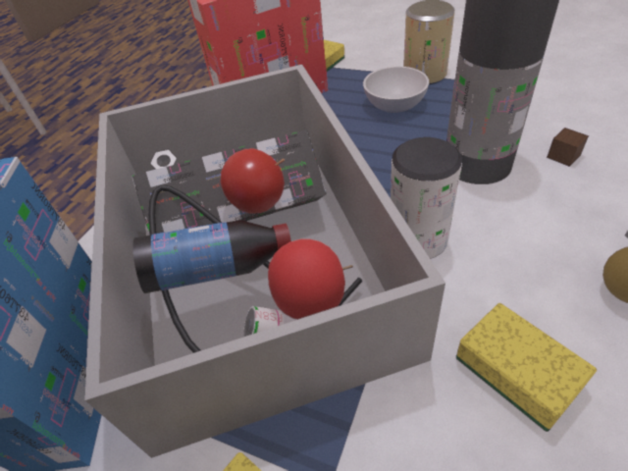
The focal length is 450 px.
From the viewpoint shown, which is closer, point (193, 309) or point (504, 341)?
point (504, 341)

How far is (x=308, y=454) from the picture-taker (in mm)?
371

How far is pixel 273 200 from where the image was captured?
45.1 centimetres

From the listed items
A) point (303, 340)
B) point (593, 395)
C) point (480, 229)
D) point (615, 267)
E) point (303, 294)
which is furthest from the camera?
point (480, 229)

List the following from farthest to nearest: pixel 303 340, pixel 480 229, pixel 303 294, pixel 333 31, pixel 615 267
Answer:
pixel 333 31 → pixel 480 229 → pixel 615 267 → pixel 303 294 → pixel 303 340

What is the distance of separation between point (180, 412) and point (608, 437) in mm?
339

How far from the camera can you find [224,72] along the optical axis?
65.0 centimetres

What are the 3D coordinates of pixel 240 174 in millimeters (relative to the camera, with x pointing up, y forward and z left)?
(59, 431, 70)

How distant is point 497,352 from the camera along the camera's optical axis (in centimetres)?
38.1

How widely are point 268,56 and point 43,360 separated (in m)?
0.510

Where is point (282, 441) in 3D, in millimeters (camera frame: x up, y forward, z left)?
(-174, 380, 27)

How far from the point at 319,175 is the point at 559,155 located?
0.321 m

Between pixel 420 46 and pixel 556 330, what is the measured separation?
1.567 feet

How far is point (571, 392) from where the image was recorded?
1.157 feet

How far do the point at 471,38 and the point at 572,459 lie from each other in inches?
15.56

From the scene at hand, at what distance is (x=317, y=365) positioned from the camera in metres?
0.357

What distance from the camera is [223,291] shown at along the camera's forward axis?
491 millimetres

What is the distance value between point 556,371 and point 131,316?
0.370 m

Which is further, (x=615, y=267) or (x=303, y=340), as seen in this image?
(x=615, y=267)

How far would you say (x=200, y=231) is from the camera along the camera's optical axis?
1.305ft

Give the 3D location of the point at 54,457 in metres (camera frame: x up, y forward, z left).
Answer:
(-0.179, 0.361, 0.209)

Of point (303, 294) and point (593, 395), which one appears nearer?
point (303, 294)

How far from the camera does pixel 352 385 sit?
402 millimetres
